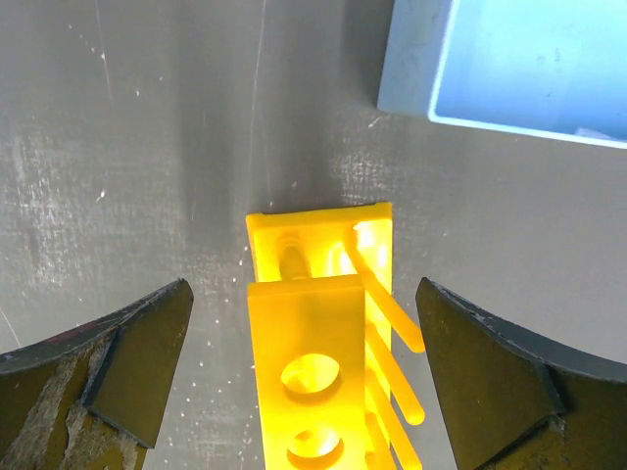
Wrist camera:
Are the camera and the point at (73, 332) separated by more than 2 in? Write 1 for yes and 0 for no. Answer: 1
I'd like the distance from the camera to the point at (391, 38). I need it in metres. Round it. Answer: I'd say 0.18 m.
